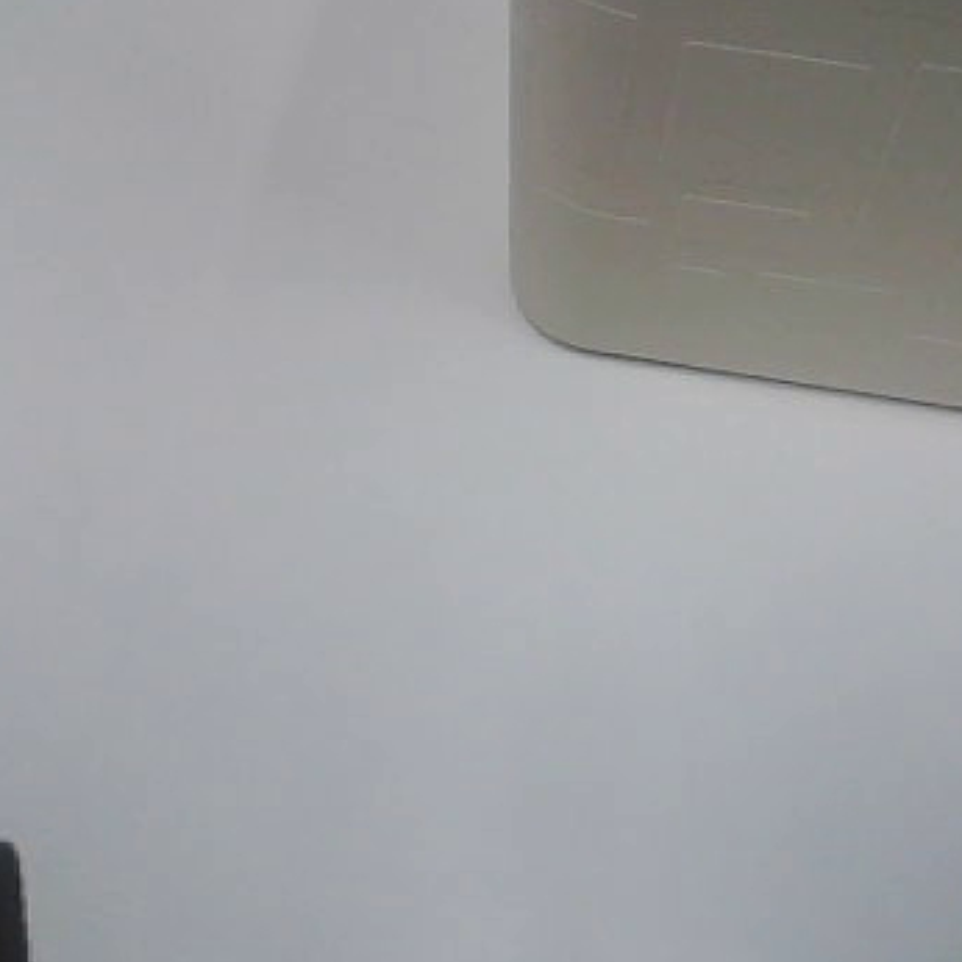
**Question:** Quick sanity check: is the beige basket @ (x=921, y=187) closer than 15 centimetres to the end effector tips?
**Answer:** no

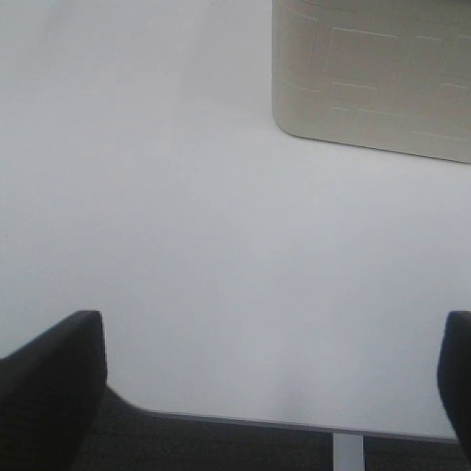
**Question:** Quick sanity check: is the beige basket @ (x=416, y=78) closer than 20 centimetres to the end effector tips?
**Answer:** no

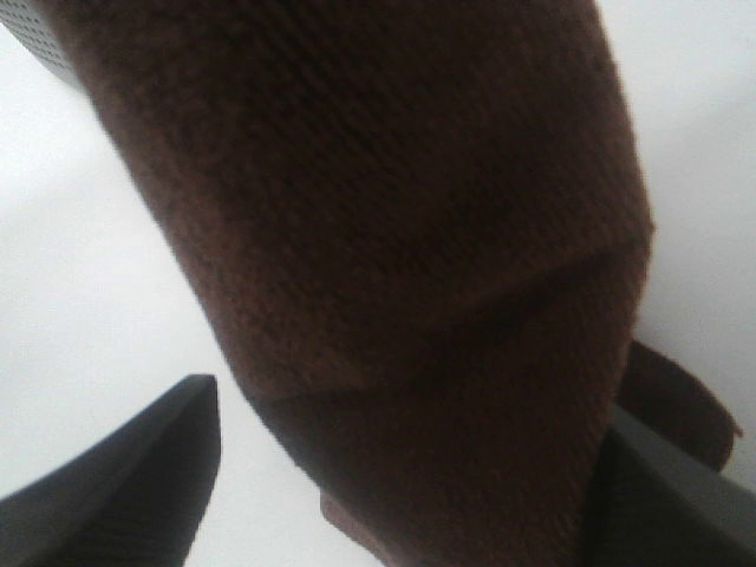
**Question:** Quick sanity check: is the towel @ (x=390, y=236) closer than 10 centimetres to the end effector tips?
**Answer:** yes

